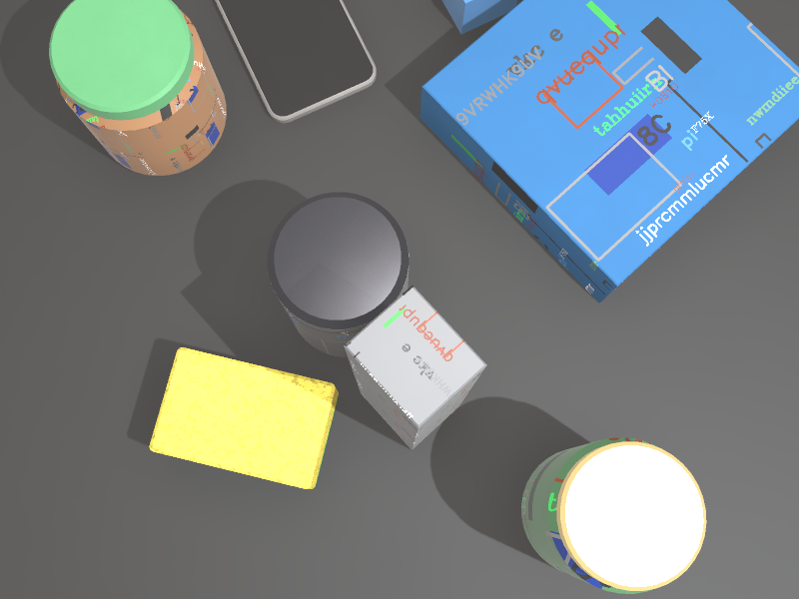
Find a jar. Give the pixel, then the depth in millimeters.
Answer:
[139,82], 521 millimeters

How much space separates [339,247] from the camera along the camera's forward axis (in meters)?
0.495

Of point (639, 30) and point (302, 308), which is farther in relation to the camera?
point (639, 30)

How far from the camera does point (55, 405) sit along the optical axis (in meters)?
0.588

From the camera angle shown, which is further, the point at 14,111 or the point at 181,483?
the point at 14,111

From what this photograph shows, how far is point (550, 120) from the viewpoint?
0.572 m

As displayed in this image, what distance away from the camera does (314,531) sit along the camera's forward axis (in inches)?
22.57

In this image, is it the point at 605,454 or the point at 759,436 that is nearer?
the point at 605,454

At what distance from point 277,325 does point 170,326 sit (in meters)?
0.067

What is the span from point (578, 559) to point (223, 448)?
211mm

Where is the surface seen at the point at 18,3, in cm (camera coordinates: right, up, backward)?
(-25.7, 19.9, -64.3)

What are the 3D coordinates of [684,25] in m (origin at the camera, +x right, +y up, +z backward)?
(0.175, 0.168, -0.585)

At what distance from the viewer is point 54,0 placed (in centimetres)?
64.3

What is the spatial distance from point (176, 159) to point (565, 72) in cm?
24.5

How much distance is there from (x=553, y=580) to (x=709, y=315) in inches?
7.50

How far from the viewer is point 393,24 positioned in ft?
2.101

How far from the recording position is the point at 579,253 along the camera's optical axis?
564 millimetres

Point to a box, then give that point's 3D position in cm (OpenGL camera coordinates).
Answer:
[412,366], at (0.6, -2.8, -39.8)

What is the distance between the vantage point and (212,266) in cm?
60.6
